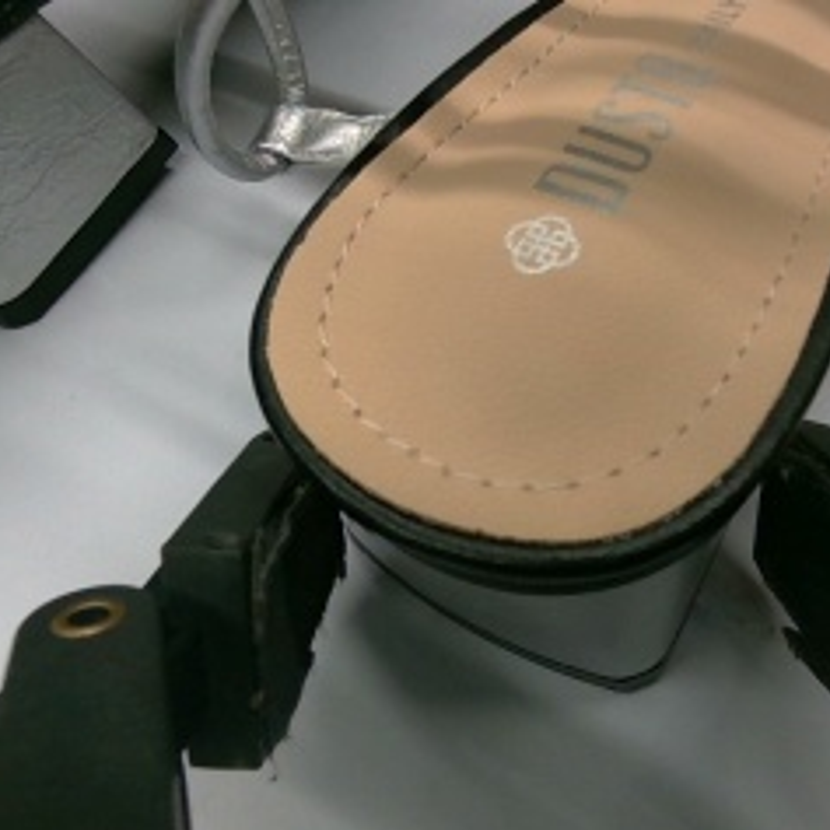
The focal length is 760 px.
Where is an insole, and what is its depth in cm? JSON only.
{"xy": [551, 288], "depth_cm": 7.4}
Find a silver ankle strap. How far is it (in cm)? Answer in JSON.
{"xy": [309, 134], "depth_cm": 12.0}
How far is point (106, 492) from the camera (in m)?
0.120
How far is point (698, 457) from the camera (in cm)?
6.4
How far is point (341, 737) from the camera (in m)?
0.101
